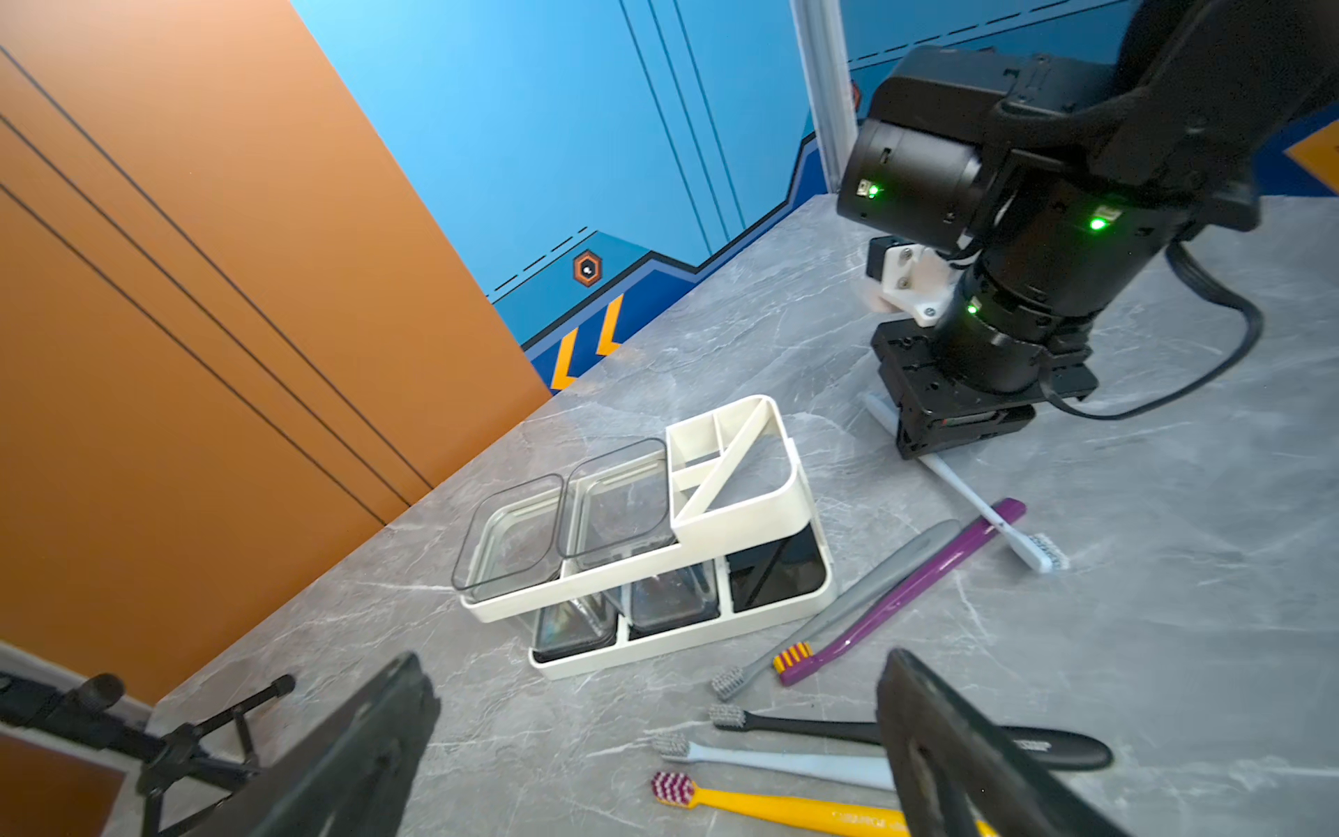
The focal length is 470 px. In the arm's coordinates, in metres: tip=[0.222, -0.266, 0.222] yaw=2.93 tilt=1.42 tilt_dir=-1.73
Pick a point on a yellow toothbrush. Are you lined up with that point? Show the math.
Yellow toothbrush: pixel (760, 804)
Going straight down, the gripper lands: below the picture
Error right in the picture ≈ -0.023 m
Error up in the picture ≈ 0.037 m
Picture right, in the arm's axes = (cos(yaw), sin(yaw)) = (cos(2.93), sin(2.93)) = (-0.978, 0.210)
Picture up, in the arm's axes = (-sin(yaw), cos(yaw)) = (-0.210, -0.978)
Move = error right × picture right + error up × picture up = -0.023 × (-0.978, 0.210) + 0.037 × (-0.210, -0.978) = (0.015, -0.041) m
Target = tip + move = (0.222, -0.266) + (0.015, -0.041) = (0.237, -0.307) m
Distance to move = √(0.015² + (-0.041)²) = 0.044 m
Lined up (within 0.02 m)? 0.044 ≥ 0.02, so no
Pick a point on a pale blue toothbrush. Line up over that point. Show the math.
Pale blue toothbrush: pixel (784, 759)
Going straight down, the gripper lands: below the picture
Error right in the picture ≈ -0.007 m
Error up in the picture ≈ 0.054 m
Picture right, in the arm's axes = (cos(yaw), sin(yaw)) = (cos(2.93), sin(2.93)) = (-0.978, 0.210)
Picture up, in the arm's axes = (-sin(yaw), cos(yaw)) = (-0.210, -0.978)
Move = error right × picture right + error up × picture up = -0.007 × (-0.978, 0.210) + 0.054 × (-0.210, -0.978) = (-0.004, -0.054) m
Target = tip + move = (0.222, -0.266) + (-0.004, -0.054) = (0.218, -0.320) m
Distance to move = √((-0.004)² + (-0.054)²) = 0.054 m
Lined up already (within 0.02 m)? 0.054 ≥ 0.02, so no
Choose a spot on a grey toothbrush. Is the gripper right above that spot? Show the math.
Grey toothbrush: pixel (849, 602)
Going straight down, the gripper lands: below the picture
Error right in the picture ≈ 0.052 m
Error up in the picture ≈ 0.124 m
Picture right, in the arm's axes = (cos(yaw), sin(yaw)) = (cos(2.93), sin(2.93)) = (-0.978, 0.210)
Picture up, in the arm's axes = (-sin(yaw), cos(yaw)) = (-0.210, -0.978)
Move = error right × picture right + error up × picture up = 0.052 × (-0.978, 0.210) + 0.124 × (-0.210, -0.978) = (-0.077, -0.110) m
Target = tip + move = (0.222, -0.266) + (-0.077, -0.110) = (0.145, -0.376) m
Distance to move = √((-0.077)² + (-0.110)²) = 0.134 m
Lined up (within 0.02 m)? 0.134 ≥ 0.02, so no
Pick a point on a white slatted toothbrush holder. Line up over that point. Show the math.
White slatted toothbrush holder: pixel (733, 516)
Going straight down, the gripper lands: below the picture
Error right in the picture ≈ 0.005 m
Error up in the picture ≈ 0.122 m
Picture right, in the arm's axes = (cos(yaw), sin(yaw)) = (cos(2.93), sin(2.93)) = (-0.978, 0.210)
Picture up, in the arm's axes = (-sin(yaw), cos(yaw)) = (-0.210, -0.978)
Move = error right × picture right + error up × picture up = 0.005 × (-0.978, 0.210) + 0.122 × (-0.210, -0.978) = (-0.031, -0.118) m
Target = tip + move = (0.222, -0.266) + (-0.031, -0.118) = (0.191, -0.384) m
Distance to move = √((-0.031)² + (-0.118)²) = 0.122 m
Lined up already (within 0.02 m)? 0.122 ≥ 0.02, so no
